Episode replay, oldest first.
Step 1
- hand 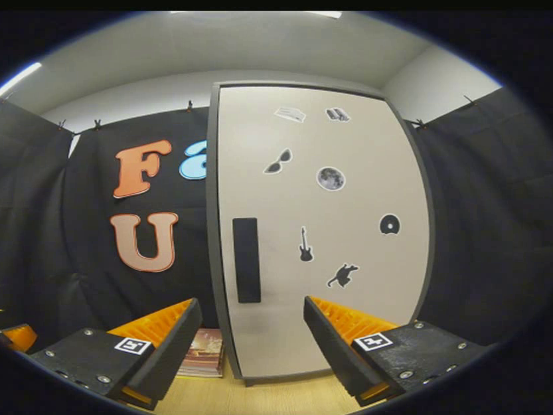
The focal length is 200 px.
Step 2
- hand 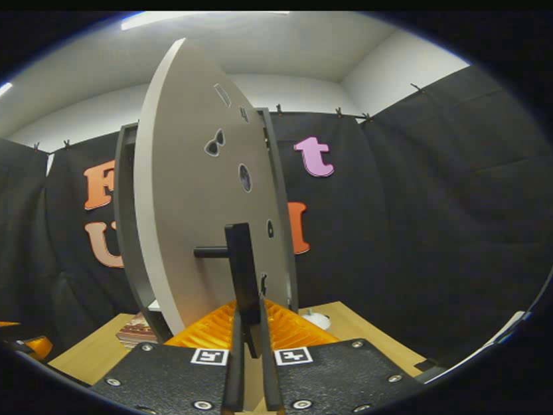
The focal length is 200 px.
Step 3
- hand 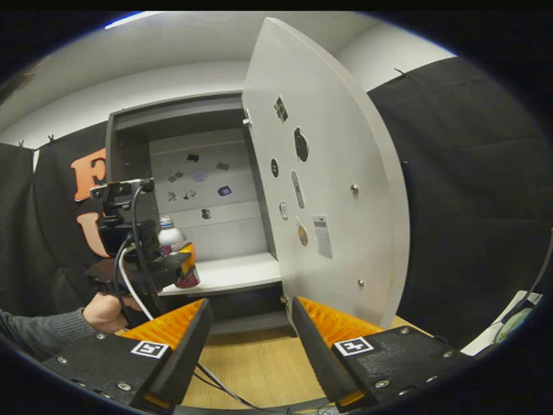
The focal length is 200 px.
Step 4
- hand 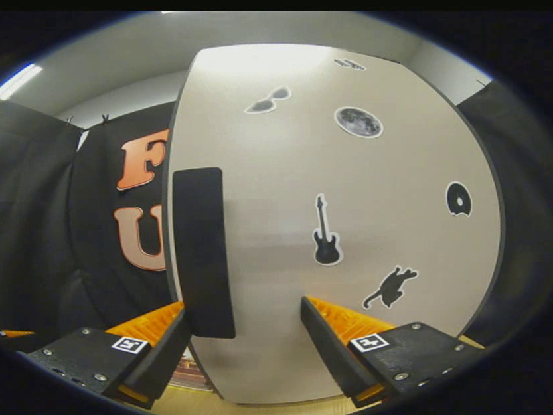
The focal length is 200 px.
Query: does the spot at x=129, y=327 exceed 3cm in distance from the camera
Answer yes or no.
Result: Yes
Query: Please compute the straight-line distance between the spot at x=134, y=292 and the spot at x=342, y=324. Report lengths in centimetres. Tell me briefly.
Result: Somewhere around 95.7cm.
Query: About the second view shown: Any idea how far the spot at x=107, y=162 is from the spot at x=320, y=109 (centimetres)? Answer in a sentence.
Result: It comes to 132.3cm.
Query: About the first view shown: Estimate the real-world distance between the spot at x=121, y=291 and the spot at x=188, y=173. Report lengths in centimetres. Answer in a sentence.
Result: The distance is about 67.5cm.
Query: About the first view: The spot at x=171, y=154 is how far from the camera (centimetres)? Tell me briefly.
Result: Somewhere near 78.2cm.
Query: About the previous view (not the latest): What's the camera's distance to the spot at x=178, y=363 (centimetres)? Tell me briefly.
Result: Somewhere near 5.1cm.
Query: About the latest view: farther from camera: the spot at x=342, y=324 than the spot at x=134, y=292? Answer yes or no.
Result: No
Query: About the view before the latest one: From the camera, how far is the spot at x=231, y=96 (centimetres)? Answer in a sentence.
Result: It's about 50.1cm away.
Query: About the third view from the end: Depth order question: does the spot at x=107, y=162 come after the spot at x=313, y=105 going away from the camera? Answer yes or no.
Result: No
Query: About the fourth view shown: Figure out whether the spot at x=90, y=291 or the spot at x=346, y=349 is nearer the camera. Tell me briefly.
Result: Closer: the spot at x=346, y=349
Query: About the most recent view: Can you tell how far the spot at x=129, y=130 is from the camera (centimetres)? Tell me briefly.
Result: About 65.4cm from the camera.
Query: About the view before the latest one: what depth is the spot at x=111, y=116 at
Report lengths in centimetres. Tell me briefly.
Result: Roughly 33.8cm from the viewpoint.
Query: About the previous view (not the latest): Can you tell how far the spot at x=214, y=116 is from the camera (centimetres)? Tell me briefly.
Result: Somewhere near 55.4cm.
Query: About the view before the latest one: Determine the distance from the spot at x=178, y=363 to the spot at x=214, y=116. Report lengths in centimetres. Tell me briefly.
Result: 66.6cm or so.
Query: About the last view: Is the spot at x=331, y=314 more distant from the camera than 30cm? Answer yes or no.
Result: No
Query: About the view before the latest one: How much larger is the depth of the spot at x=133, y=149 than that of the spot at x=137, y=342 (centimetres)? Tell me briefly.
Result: 44.8cm.
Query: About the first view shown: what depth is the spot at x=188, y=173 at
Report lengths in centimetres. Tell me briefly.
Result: 78.1cm.
